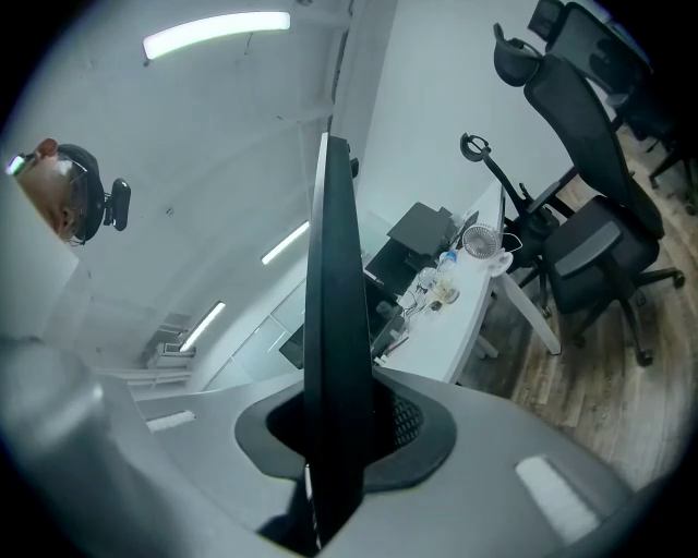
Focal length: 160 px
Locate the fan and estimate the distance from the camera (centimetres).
x=480, y=242, 50 centimetres
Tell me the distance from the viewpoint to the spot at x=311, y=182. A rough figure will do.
346 centimetres
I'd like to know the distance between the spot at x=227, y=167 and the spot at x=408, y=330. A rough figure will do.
294 centimetres
